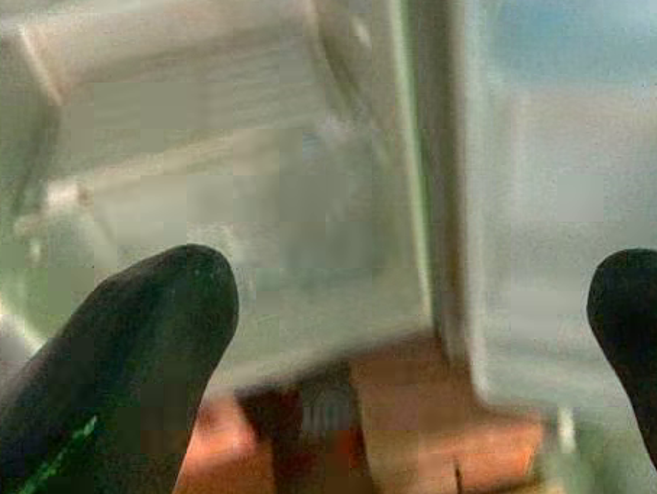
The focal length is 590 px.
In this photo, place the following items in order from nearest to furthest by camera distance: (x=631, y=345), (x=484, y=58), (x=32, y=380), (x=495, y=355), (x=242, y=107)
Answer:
(x=32, y=380) → (x=631, y=345) → (x=484, y=58) → (x=495, y=355) → (x=242, y=107)

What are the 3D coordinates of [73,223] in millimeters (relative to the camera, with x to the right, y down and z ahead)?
(-265, -25, 640)

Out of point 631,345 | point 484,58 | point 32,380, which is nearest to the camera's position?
point 32,380

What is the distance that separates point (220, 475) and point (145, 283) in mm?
785

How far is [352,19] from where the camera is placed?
0.609 metres

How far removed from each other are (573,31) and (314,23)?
0.463 m

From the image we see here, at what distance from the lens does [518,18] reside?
359 mm

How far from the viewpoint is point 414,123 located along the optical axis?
0.525m

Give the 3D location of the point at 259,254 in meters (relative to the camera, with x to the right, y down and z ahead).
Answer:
(-0.080, 0.008, 0.712)

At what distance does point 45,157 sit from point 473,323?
0.465m

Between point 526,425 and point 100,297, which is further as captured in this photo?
point 526,425

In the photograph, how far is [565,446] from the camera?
800 mm

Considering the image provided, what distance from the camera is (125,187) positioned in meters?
0.609

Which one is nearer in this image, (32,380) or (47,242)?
(32,380)

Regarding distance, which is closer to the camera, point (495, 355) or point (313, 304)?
point (495, 355)

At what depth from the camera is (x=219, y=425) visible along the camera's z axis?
77.4 centimetres

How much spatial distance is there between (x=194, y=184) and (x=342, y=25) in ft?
0.784

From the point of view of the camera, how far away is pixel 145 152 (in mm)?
597

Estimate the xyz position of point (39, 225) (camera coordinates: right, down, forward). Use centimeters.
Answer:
(-28.7, -2.2, 61.5)

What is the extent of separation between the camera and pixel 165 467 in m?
0.079

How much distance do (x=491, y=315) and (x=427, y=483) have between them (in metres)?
0.301

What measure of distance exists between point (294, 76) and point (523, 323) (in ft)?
1.227

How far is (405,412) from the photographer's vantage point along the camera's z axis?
67.9 centimetres
